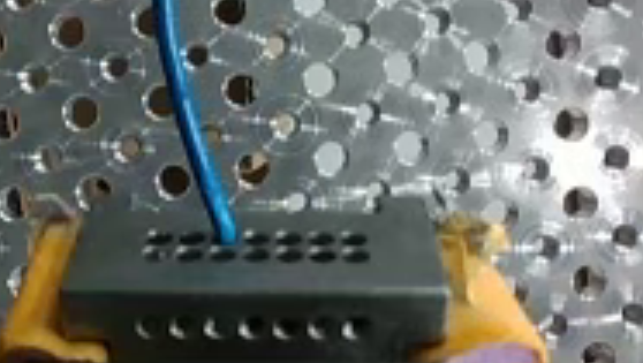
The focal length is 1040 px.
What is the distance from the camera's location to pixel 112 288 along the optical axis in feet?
0.366

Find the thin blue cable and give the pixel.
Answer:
[171, 25]

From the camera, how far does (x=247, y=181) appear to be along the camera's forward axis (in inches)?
10.72

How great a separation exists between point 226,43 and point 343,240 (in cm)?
15.4

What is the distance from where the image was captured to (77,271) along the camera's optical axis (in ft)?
0.375

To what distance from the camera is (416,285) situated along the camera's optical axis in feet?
0.374

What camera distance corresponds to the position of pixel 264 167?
272 mm

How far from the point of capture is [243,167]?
27.2 centimetres

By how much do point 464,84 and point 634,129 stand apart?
0.047 m

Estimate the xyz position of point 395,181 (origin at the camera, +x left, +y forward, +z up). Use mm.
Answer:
(-20, 276, 0)

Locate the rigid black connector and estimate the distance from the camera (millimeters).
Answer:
(243, 264), 116 millimeters

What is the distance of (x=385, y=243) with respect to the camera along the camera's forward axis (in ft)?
0.394

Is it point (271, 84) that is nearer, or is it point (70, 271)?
point (70, 271)

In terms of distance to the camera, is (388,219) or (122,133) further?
(122,133)

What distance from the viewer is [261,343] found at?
0.376 feet

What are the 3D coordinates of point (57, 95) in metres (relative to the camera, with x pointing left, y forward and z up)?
(0.068, 0.264, 0.022)

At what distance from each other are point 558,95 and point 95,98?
120mm

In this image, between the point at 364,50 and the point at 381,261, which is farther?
the point at 364,50
